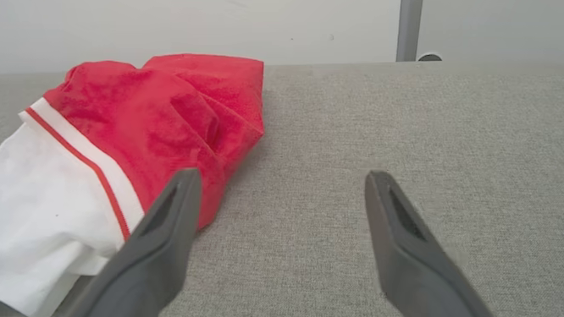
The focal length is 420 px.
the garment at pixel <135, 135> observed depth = 25cm
